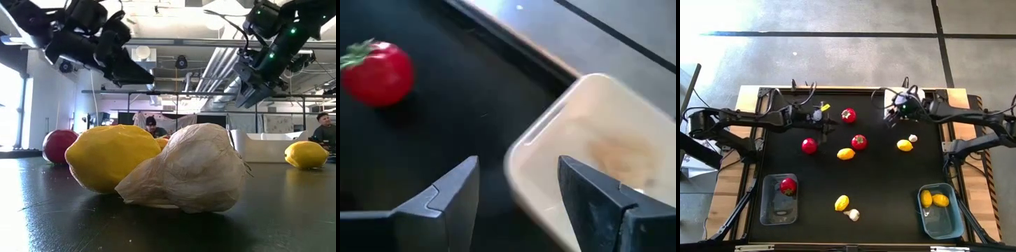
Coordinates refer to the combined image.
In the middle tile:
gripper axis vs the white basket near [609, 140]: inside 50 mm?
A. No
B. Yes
A.
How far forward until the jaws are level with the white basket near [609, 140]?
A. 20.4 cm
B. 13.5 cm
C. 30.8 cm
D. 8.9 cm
B.
